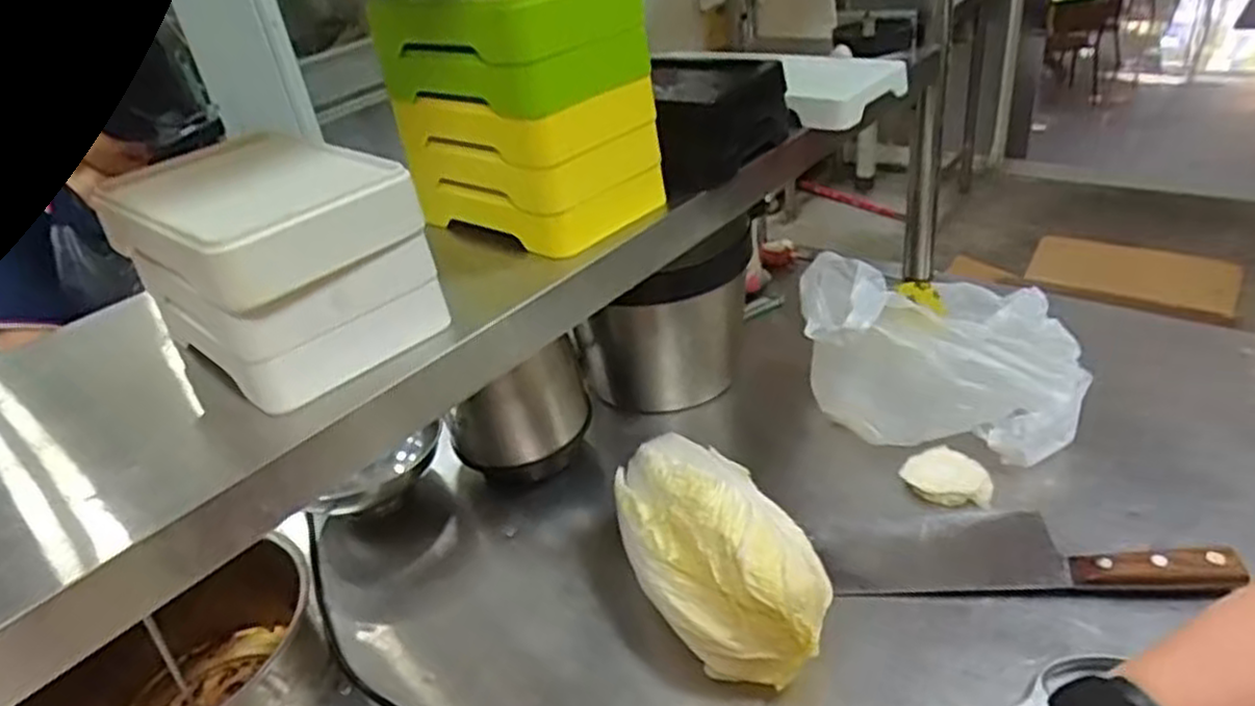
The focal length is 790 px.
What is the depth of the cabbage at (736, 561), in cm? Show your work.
Endpoints: (637, 448), (805, 665)
True size: about 21.5 cm
Size in pixels = sqrt((805 - 637)^2 + (665 - 448)^2) = 274 px
Depth = focal length * true size / size in pixels = 790 * 21.5 / 274 = 62.0 cm
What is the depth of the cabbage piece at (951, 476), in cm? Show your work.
Endpoints: (901, 465), (990, 501)
True size: about 8.8 cm
Size in pixels = sqrt((990 - 901)^2 + (501 - 465)^2) = 96 px
Depth = focal length * true size / size in pixels = 790 * 8.8 / 96 = 72.4 cm
